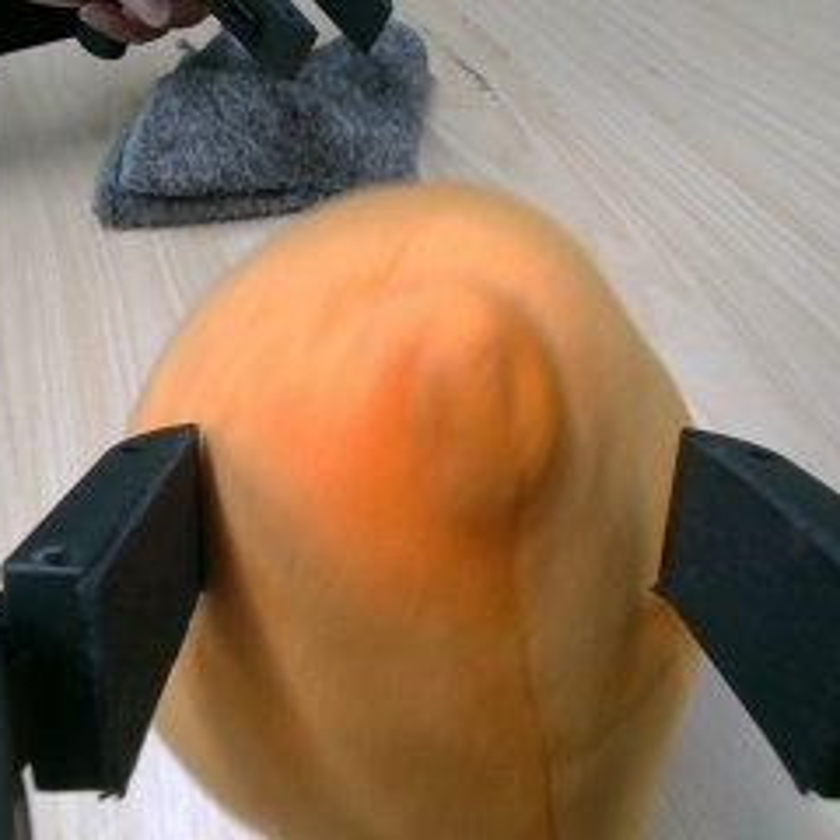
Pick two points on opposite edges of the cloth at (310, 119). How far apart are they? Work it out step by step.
Actual size ≈ 13.6 cm
Opposite edges: (125, 135), (421, 111)
Apparent size = sqrt((421 - 125)^2 + (135 - 111)^2) = 297 px
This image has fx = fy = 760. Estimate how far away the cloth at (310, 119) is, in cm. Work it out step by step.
Distance from the camera = focal length * actual size / apparent size = 760 * 13.6 / 297 = 34.8 cm
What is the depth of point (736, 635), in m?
0.085
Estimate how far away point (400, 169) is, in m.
0.311
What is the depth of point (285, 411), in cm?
9.4
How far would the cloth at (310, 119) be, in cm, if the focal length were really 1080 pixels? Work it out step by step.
Distance from the camera = focal length * actual size / apparent size = 1080 * 13.6 / 297 = 49.5 cm
